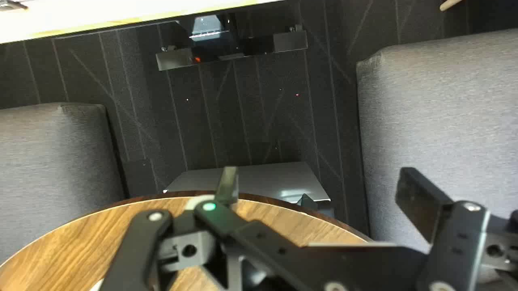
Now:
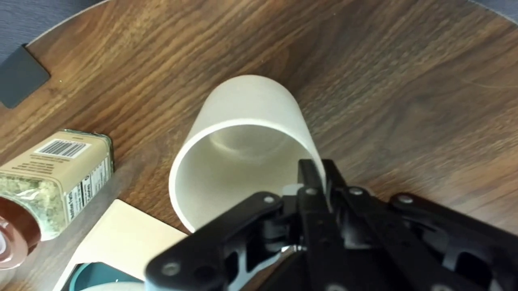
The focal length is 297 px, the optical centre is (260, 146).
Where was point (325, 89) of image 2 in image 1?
hidden
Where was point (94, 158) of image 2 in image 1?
out of view
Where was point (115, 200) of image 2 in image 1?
out of view
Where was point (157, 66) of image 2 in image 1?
[62, 273]
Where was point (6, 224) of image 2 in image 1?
out of view
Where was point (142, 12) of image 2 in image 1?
[47, 247]
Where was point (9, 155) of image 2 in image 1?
out of view
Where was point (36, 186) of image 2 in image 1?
out of view
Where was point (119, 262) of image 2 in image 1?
out of view
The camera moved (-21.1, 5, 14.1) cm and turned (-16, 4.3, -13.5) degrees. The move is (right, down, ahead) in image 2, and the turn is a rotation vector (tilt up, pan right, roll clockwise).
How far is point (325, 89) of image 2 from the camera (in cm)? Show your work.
Match in image 1: hidden, so can't triangulate
Depth by eye ≈ 23.0 cm
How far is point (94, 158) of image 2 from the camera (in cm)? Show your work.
Match in image 1: out of view, so can't triangulate
Depth by eye ≈ 22.6 cm
